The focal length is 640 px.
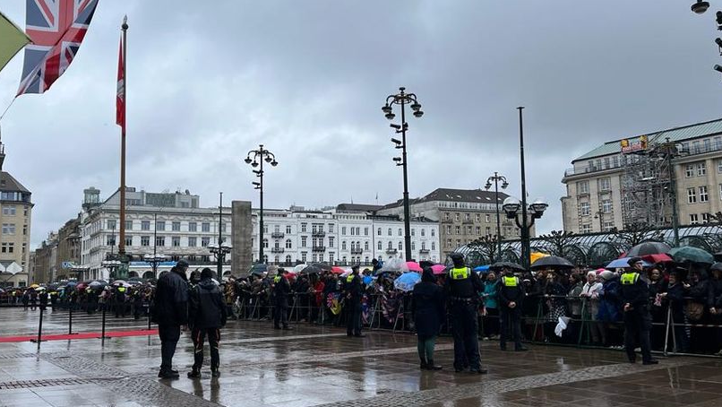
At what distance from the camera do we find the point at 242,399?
27.8 feet

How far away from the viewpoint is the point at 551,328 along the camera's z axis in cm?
1519

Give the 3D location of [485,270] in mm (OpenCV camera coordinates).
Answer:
(3450, 1857, 18172)

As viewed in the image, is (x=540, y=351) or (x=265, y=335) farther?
(x=265, y=335)

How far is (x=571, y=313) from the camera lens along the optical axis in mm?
14749

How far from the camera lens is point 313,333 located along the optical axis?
61.0 feet

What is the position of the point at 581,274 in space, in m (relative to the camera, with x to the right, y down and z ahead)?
(5.96, 1.92, 17.75)

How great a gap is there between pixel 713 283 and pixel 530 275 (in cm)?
442

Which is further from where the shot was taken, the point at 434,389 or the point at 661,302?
the point at 661,302

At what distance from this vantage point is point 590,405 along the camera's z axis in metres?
8.00

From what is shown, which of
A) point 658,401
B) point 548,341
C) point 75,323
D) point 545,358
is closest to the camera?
point 658,401

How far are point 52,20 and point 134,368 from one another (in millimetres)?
6106

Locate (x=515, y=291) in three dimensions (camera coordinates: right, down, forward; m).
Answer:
(3.25, 1.86, 13.79)

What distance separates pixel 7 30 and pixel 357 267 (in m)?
14.7

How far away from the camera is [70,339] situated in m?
17.3

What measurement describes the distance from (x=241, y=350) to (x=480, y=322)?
6.29m

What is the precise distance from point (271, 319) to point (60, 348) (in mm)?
10094

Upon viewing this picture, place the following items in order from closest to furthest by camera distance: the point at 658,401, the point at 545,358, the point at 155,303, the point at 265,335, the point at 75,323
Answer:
the point at 658,401 < the point at 155,303 < the point at 545,358 < the point at 265,335 < the point at 75,323

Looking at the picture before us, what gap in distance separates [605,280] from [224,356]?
7980 mm

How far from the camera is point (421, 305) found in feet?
35.9

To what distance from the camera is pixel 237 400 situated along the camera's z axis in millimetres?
8416

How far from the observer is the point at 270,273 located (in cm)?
3149

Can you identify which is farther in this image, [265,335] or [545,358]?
[265,335]
